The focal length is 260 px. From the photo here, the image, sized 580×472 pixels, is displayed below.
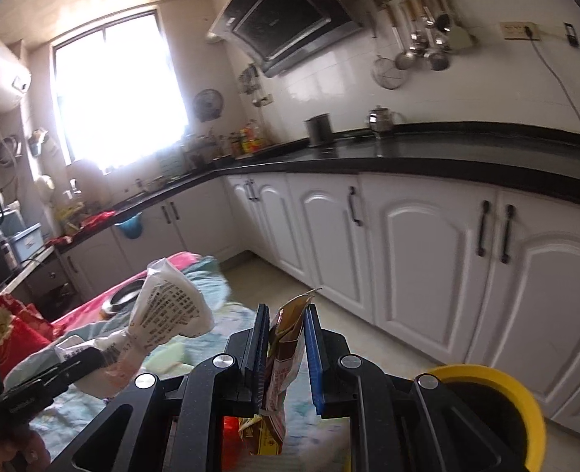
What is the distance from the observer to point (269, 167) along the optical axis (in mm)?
1056

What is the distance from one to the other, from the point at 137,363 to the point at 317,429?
20.3 cm

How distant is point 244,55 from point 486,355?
8.130ft

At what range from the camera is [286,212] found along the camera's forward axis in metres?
1.147

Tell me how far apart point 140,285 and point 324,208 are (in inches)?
26.03

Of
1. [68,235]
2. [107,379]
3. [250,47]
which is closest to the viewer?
[107,379]

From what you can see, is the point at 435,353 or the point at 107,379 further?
the point at 435,353

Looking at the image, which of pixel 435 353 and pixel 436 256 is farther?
pixel 435 353

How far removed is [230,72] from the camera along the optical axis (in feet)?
6.604

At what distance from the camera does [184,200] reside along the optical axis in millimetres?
1585

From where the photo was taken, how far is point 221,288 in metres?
0.566

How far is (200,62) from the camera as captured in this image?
186.8 cm

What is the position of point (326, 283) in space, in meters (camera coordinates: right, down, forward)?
(0.163, 0.208, 1.112)

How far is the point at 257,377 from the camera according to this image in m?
0.076

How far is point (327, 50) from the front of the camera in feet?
3.719

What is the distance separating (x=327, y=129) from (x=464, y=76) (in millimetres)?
720

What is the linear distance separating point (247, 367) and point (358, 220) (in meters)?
0.722

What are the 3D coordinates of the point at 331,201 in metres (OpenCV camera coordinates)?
(0.139, -0.116, 0.842)

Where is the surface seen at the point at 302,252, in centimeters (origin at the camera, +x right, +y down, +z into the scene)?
(5.9, 7.8, 118.0)

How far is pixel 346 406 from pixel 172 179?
6.806 feet

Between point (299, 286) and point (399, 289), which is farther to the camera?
point (299, 286)

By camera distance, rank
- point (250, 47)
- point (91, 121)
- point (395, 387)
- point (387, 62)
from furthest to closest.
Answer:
point (91, 121), point (250, 47), point (387, 62), point (395, 387)

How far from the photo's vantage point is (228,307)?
47.6 centimetres
